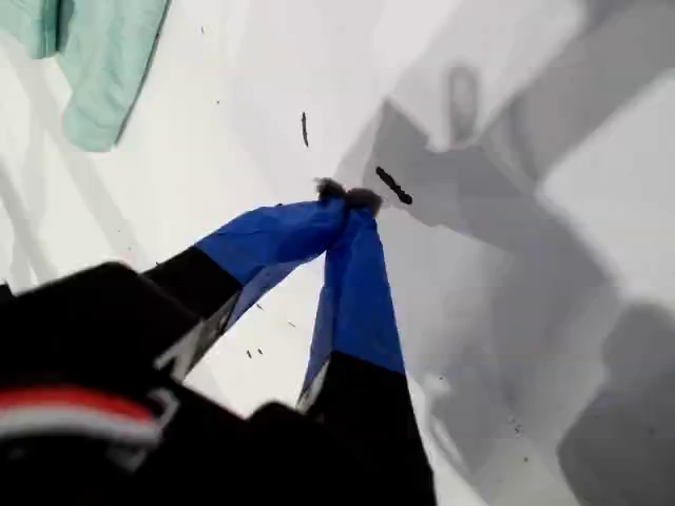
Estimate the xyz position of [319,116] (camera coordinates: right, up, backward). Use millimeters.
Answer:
(-6, 50, -190)

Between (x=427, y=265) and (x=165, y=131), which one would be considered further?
(x=165, y=131)

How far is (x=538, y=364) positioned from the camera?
157 millimetres

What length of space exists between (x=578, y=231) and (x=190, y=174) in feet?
0.606

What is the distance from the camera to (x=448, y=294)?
17.3 cm

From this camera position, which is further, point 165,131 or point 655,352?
point 165,131

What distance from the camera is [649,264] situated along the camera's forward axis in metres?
0.130

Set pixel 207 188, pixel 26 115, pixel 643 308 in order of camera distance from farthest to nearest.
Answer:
pixel 26 115, pixel 207 188, pixel 643 308

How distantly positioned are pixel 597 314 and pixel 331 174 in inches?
3.96

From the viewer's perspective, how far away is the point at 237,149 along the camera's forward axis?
22.8cm

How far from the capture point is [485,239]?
0.519ft

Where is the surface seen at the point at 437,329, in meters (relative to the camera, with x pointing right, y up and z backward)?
(0.036, -0.027, -0.180)

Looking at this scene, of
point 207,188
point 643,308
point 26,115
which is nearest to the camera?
point 643,308

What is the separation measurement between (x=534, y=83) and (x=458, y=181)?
3.5cm

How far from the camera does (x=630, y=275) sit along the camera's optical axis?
5.26 inches

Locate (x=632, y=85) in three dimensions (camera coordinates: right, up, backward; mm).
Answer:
(70, 39, -122)

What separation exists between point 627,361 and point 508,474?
0.201 feet

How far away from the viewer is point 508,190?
0.149 metres

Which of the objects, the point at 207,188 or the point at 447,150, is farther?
the point at 207,188

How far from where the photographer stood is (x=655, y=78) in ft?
0.389

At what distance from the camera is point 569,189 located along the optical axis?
0.453 ft
